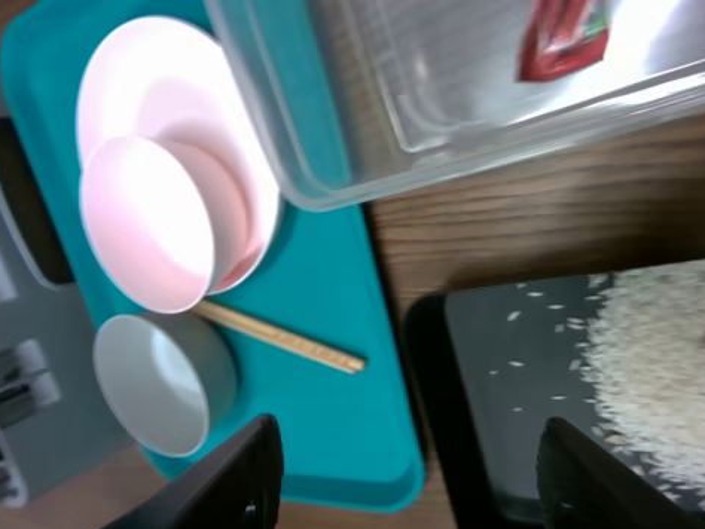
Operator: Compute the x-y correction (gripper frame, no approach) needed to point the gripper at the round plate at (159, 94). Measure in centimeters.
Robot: left: 17.4 centimeters, up: 4.1 centimeters
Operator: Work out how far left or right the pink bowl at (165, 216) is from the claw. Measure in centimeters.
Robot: left: 18.5 centimeters
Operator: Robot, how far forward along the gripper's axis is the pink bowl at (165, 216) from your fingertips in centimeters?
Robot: 27.3 centimeters
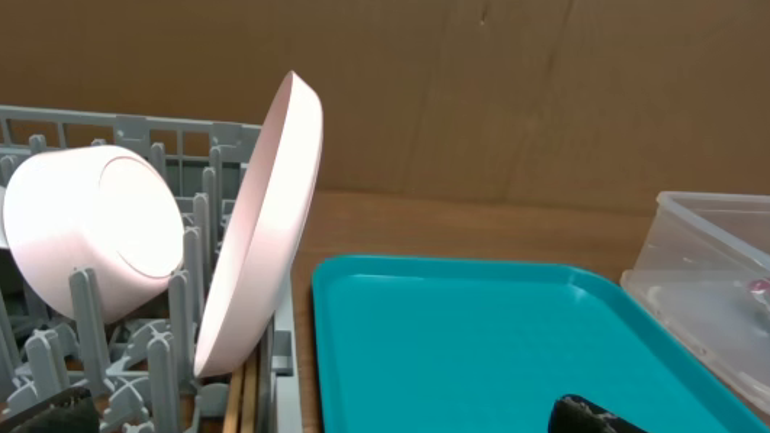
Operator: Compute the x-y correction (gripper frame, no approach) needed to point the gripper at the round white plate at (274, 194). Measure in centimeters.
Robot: left: 2.1 centimeters, up: 0.4 centimeters
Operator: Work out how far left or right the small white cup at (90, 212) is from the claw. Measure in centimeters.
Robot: left: 13.2 centimeters
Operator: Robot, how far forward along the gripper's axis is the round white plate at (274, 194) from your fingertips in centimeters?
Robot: 11.9 centimeters
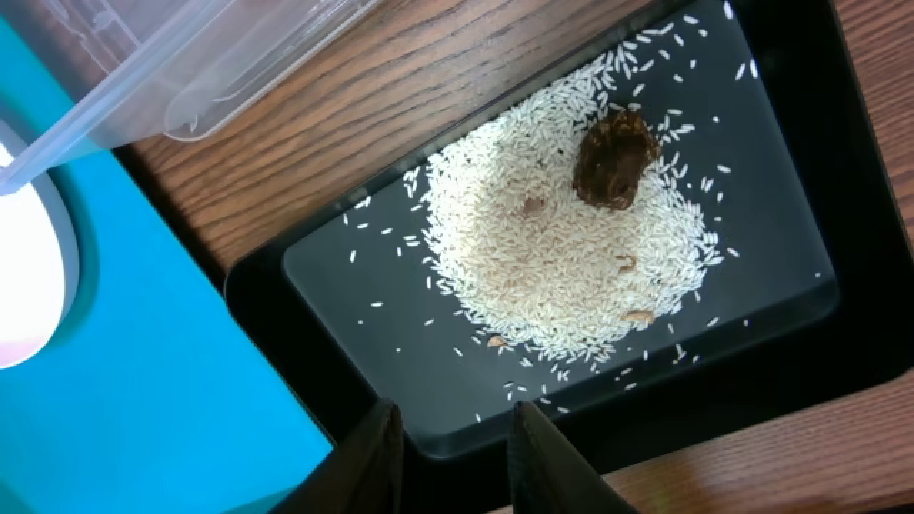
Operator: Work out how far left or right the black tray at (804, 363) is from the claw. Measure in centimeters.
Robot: right: 16.8 centimeters
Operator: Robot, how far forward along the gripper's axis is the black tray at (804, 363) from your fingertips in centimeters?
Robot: 10.8 centimeters
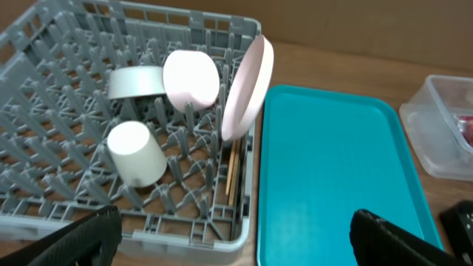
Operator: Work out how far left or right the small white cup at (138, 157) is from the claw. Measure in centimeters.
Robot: left: 13.6 centimeters
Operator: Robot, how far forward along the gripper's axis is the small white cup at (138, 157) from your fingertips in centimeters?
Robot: 21.1 centimeters
